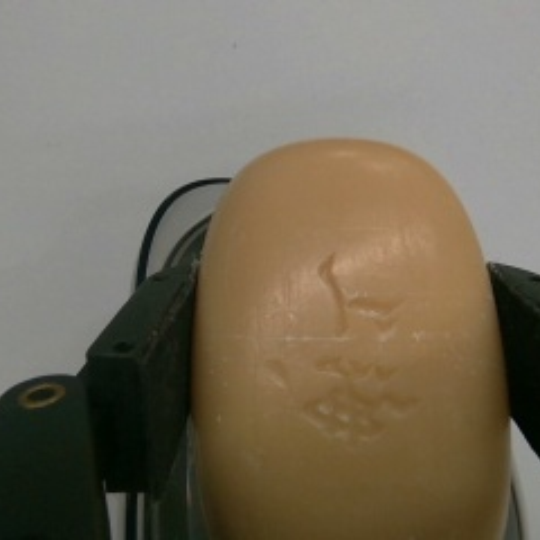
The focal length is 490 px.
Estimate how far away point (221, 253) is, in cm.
8.9
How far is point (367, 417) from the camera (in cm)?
7.5
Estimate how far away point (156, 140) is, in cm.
20.7
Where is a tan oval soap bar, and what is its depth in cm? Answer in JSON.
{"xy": [352, 408], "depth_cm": 7.5}
